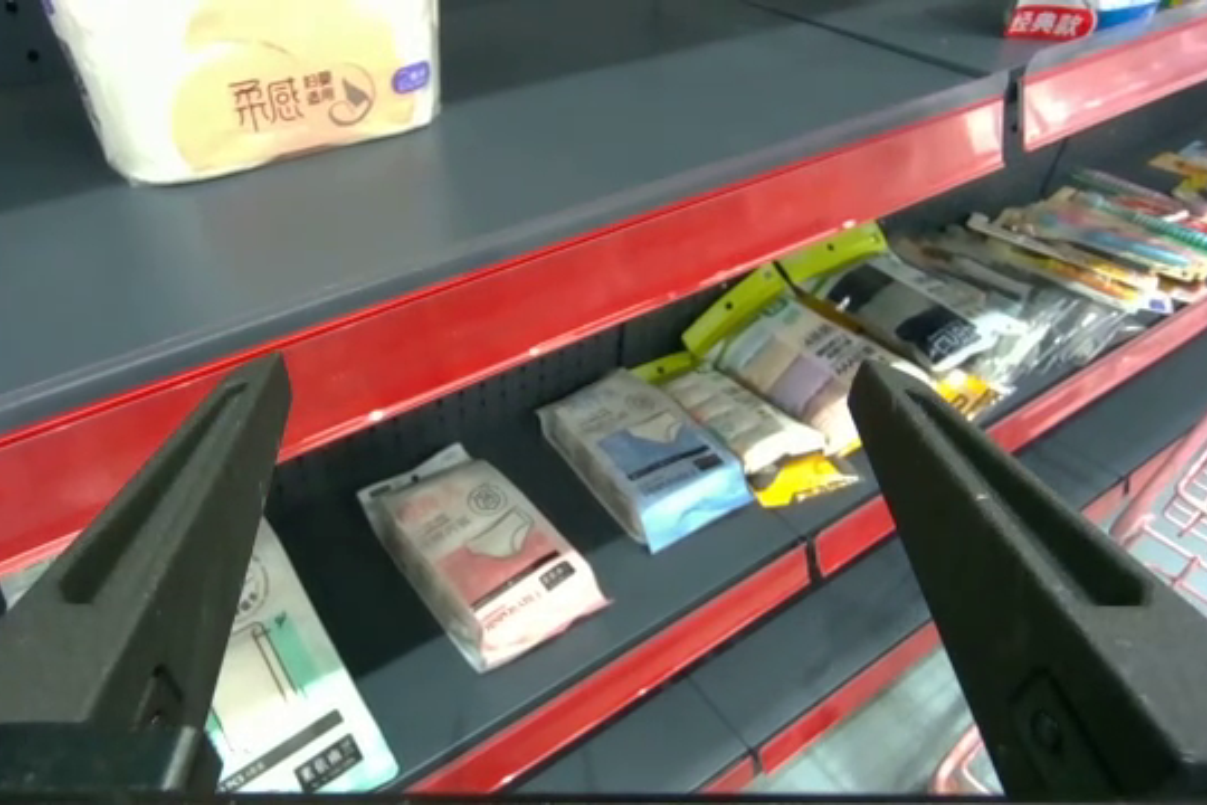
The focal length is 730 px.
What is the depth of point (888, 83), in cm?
40.1
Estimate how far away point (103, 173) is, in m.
0.343
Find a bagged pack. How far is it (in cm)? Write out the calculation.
Position in the image: (499, 573)
Opposite edges: (421, 593), (535, 510)
Size in pixels = √((535 - 421)² + (593 - 510)²) = 141 px
Actual size ≈ 12.5 cm
Distance from the camera = focal length × actual size / size in pixels = 730 × 12.5 / 141 = 64.7 cm
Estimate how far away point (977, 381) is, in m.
0.758
